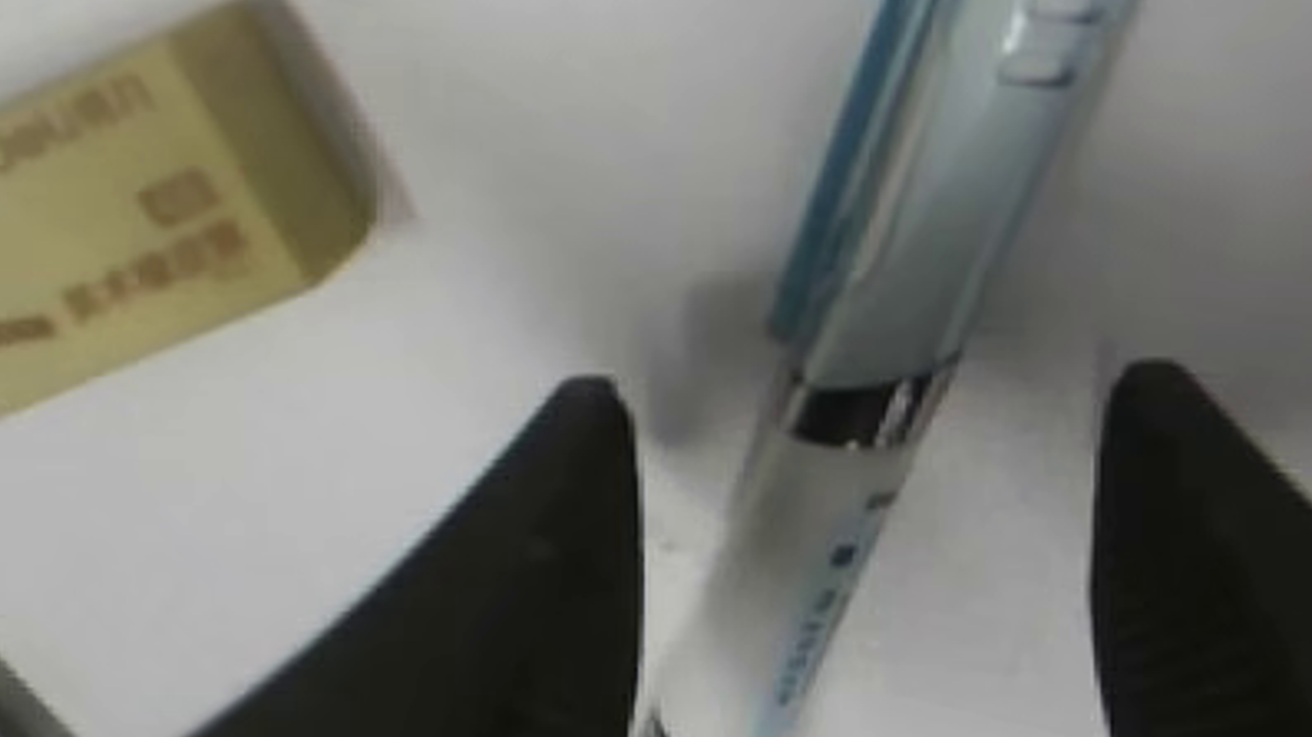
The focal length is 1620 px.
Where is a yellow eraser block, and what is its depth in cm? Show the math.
Pixel: (163, 193)
Opposite edges: (49, 86), (165, 346)
Apparent span = sqrt((165 - 49)^2 + (346 - 86)^2) = 285 px
True span ≈ 2.0 cm
Depth = focal length * true span / apparent span = 1620 * 2.0 / 285 = 11.4 cm
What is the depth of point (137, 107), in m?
0.110
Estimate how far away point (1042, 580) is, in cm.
13.2
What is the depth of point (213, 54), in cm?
11.3
